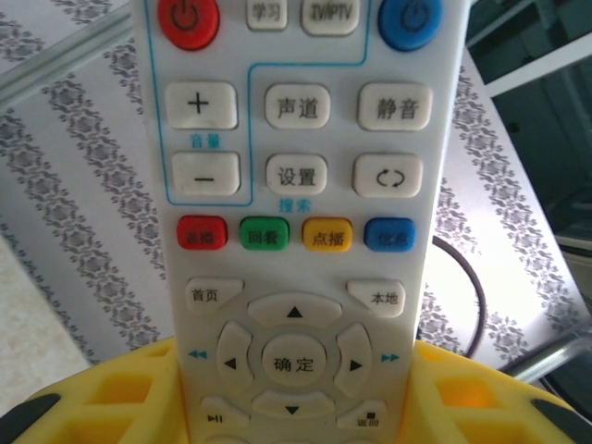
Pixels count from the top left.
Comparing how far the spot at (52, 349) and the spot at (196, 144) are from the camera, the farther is the spot at (52, 349).
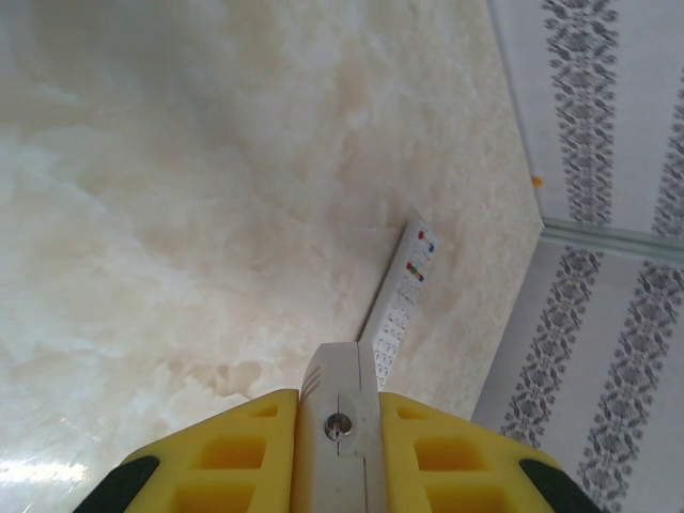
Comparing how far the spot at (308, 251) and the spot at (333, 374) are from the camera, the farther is the spot at (308, 251).
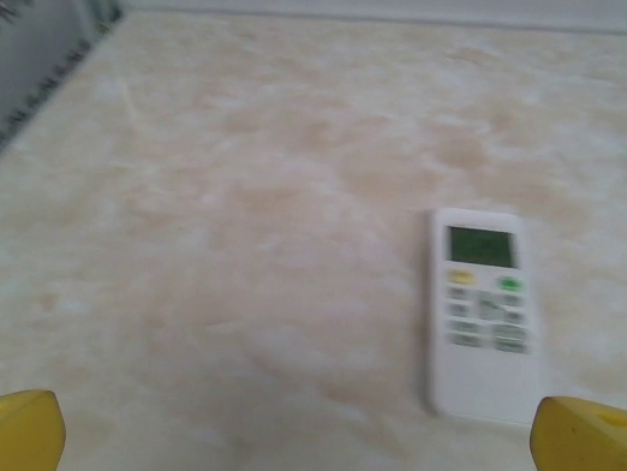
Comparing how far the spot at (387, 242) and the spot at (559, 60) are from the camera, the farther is the spot at (559, 60).
